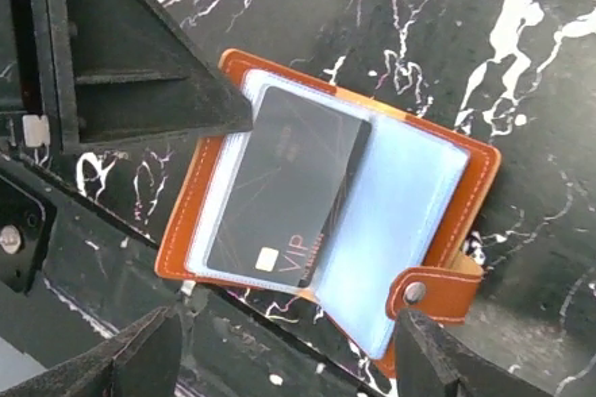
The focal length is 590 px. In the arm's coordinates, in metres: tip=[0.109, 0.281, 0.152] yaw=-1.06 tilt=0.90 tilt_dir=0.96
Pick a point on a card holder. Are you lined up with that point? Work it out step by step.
Card holder: at (434, 286)
Where the gripper would land if it went straight down: (394, 280)
Offset right in the image ~ 0.012 m
Offset up in the image ~ -0.003 m
Image right, in the arm's axes = (cos(yaw), sin(yaw)) = (cos(-1.06), sin(-1.06)) = (0.489, -0.872)
Image up, in the arm's axes = (-sin(yaw), cos(yaw)) = (0.872, 0.489)
Move = offset right * image right + offset up * image up = 0.012 * (0.489, -0.872) + (-0.003) * (0.872, 0.489) = (0.003, -0.012) m
New position = tip + move = (0.109, 0.281) + (0.003, -0.012) = (0.112, 0.269) m
Distance to move = sqrt(0.003**2 + (-0.012)**2) = 0.012 m
Lined up (within 0.02 m)? 0.012 < 0.02, so yes
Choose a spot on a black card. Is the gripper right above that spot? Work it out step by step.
Black card: at (307, 181)
Where the gripper would land if it went straight down: (394, 280)
Offset right in the image ~ -0.037 m
Offset up in the image ~ 0.038 m
Image right, in the arm's axes = (cos(yaw), sin(yaw)) = (cos(-1.06), sin(-1.06)) = (0.489, -0.872)
Image up, in the arm's axes = (-sin(yaw), cos(yaw)) = (0.872, 0.489)
Move = offset right * image right + offset up * image up = -0.037 * (0.489, -0.872) + 0.038 * (0.872, 0.489) = (0.015, 0.051) m
New position = tip + move = (0.109, 0.281) + (0.015, 0.051) = (0.124, 0.332) m
Distance to move = sqrt(0.015**2 + 0.051**2) = 0.053 m
Lined up (within 0.02 m)? 0.053 >= 0.02, so no
